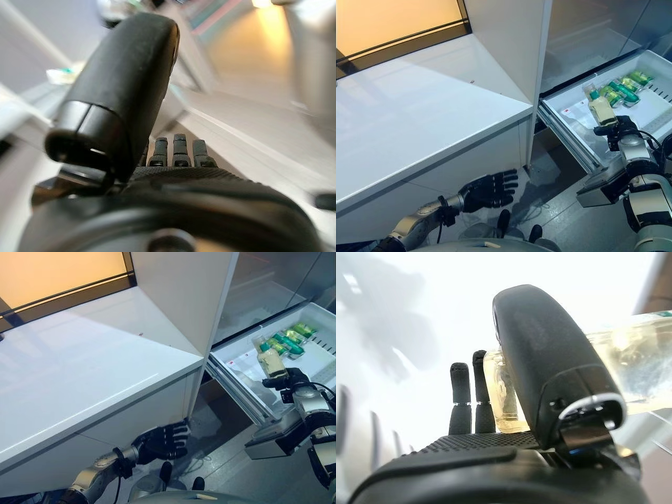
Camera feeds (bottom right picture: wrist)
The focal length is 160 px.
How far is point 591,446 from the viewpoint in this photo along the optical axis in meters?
0.045
